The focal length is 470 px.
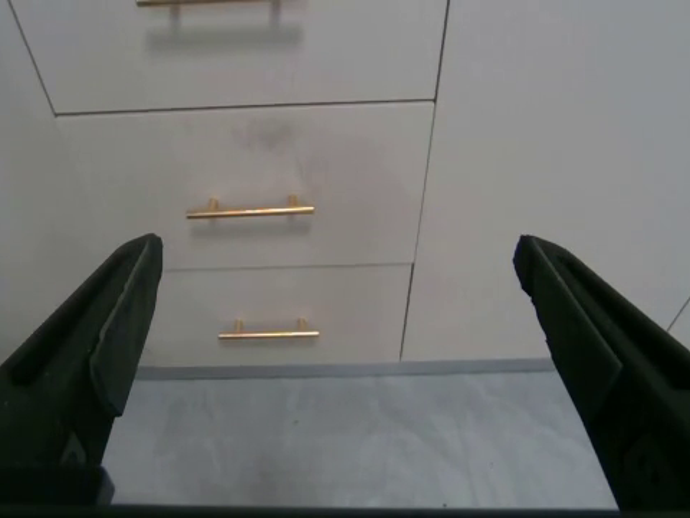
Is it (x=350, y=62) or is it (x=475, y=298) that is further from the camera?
(x=475, y=298)

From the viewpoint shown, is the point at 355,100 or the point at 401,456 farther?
the point at 401,456

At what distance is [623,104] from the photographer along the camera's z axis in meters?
0.495

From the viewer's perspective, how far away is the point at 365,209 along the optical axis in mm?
563

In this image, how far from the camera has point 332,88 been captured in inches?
18.23

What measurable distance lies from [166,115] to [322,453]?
522 mm

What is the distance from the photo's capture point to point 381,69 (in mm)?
453

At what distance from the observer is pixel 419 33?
43.3 centimetres

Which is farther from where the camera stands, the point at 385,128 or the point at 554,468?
the point at 554,468

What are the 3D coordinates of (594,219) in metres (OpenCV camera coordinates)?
(0.304, -0.049, 0.598)

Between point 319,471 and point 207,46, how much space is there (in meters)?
0.582

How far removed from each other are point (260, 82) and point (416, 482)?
0.577m

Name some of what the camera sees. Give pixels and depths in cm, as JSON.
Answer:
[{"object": "floor", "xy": [324, 432], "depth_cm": 72.3}]

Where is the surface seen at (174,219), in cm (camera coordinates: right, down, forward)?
(-20.8, -4.8, 55.5)

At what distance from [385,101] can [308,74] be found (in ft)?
0.275

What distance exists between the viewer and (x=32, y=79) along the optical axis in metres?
0.425

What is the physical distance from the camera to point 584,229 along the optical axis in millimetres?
608

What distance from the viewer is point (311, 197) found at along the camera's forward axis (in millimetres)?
548
